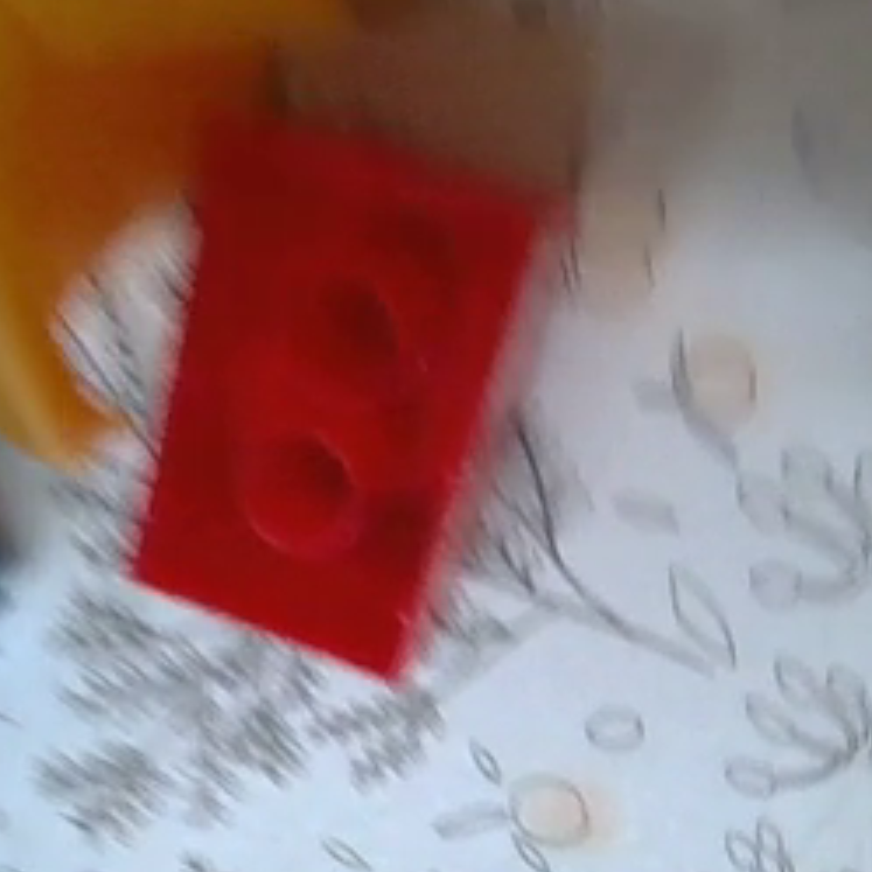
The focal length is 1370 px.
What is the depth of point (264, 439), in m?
0.134
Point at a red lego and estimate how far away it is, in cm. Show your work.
Location: (355, 295)
Edges: (263, 629), (388, 148)
Span in pixels = √((388 - 263)² + (629 - 148)²) = 497 px
True span ≈ 4.8 cm
Depth = focal length × true span / span in pixels = 1370 × 4.8 / 497 = 13.2 cm
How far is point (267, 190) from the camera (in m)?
0.126
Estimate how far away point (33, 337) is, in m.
0.108
